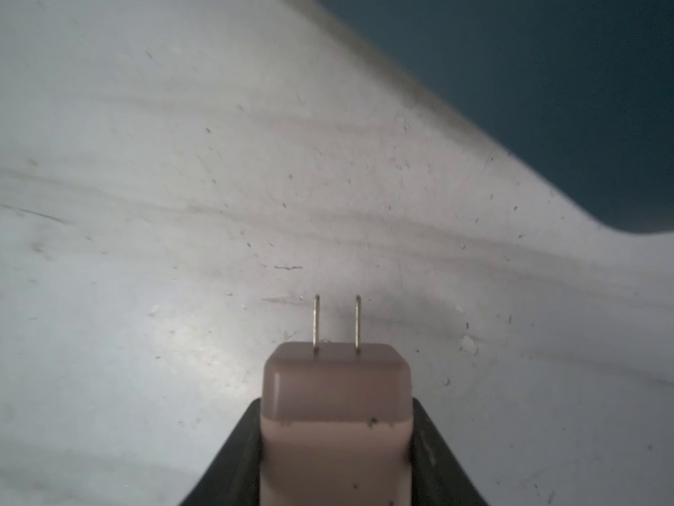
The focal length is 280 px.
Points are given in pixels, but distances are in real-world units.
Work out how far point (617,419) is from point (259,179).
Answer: 7.5in
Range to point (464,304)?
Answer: 5.1in
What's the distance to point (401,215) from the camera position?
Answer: 5.3in
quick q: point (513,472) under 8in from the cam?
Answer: yes
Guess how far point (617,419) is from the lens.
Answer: 4.9in
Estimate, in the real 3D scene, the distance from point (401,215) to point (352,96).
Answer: 2.4in
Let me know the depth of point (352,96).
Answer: 5.6in
